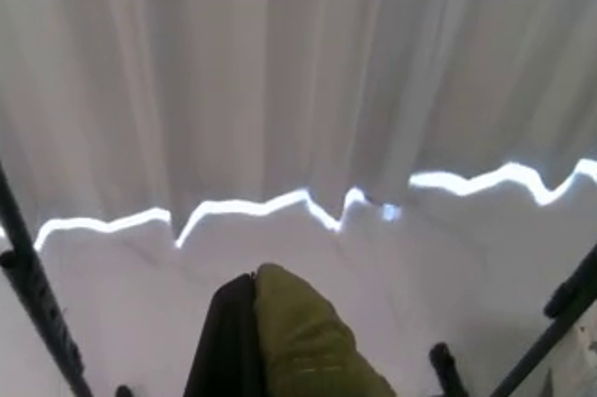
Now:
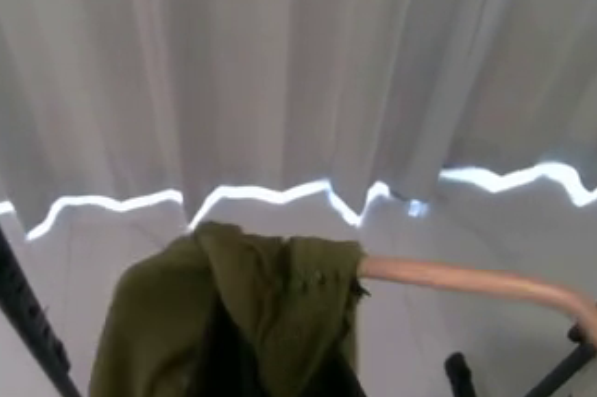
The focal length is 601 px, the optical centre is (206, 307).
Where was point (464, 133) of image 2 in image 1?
[430, 143]
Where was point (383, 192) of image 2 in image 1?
[359, 198]
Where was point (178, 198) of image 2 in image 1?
[164, 216]
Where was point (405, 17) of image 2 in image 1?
[371, 33]
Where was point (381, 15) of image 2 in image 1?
[349, 32]
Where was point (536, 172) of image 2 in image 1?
[501, 175]
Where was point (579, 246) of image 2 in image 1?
[544, 239]
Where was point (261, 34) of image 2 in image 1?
[238, 54]
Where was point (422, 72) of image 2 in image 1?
[389, 84]
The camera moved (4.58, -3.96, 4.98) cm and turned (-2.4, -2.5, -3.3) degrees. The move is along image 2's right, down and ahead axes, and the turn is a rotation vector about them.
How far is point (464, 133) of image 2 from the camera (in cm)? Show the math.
Same point in image 1: (430, 143)
Lens distortion: small
Corrected for the turn = (430, 143) rotated by (2.4, 2.5, 3.3) degrees = (473, 127)
Disparity in x = 473 − 464 = 9 px, too small to triangulate
Depth ≈ 143.5 cm
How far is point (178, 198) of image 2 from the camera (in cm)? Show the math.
Same point in image 1: (164, 216)
Lens distortion: small
Corrected for the turn = (164, 216) rotated by (2.4, 2.5, 3.3) degrees = (196, 189)
Disparity in x = 196 − 178 = 18 px
Pixels from centre = 196 − 206 = -10 px
Depth = (focal length × move right − pixels from centre × move ahead) ÷ disparity = (601 × 4.58 − (-10) × 4.98) ÷ 18 = (2752.58 − (-49.8)) ÷ 18 = 2802.38 ÷ 18 = 155.7 cm
